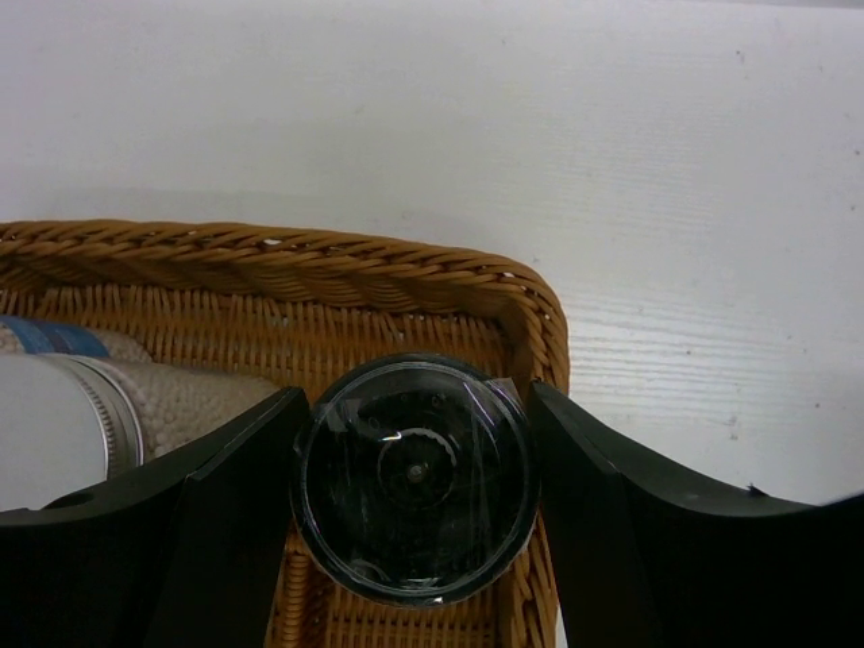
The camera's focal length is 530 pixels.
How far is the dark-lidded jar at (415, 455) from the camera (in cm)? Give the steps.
Actual size ≈ 5.9 cm
Endpoints: (415, 355), (415, 604)
Size in the image = 604 - 355 = 249 px
Depth = focal length * actual size / size in the image = 530 * 5.9 / 249 = 12.6 cm
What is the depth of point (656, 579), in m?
0.06
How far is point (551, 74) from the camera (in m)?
0.30
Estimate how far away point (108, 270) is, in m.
0.26
